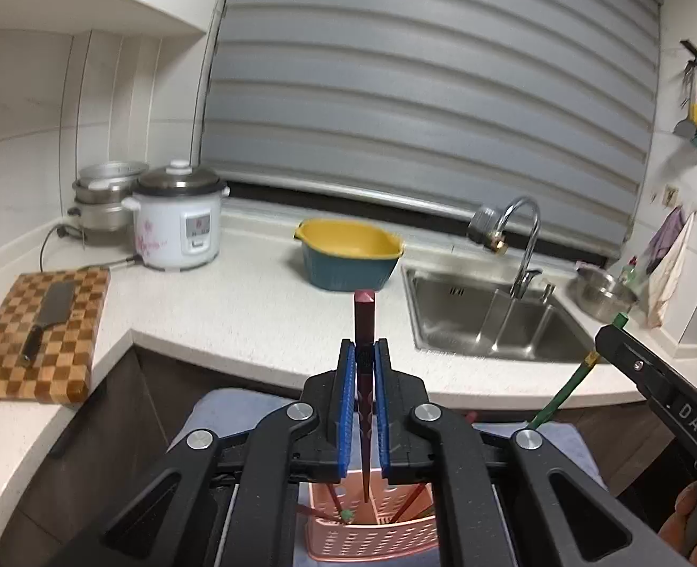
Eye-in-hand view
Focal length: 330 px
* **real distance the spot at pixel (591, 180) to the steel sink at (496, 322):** 25.8 inches
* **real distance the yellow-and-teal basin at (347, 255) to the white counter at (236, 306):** 10.7 inches
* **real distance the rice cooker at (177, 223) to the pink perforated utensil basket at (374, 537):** 27.8 inches
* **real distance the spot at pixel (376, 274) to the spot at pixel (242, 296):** 12.7 inches
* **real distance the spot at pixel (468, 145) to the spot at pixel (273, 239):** 27.6 inches
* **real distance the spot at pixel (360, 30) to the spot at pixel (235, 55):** 16.2 inches
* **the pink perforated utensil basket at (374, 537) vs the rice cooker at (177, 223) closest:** the pink perforated utensil basket
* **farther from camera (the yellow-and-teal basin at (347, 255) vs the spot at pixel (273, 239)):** the spot at pixel (273, 239)
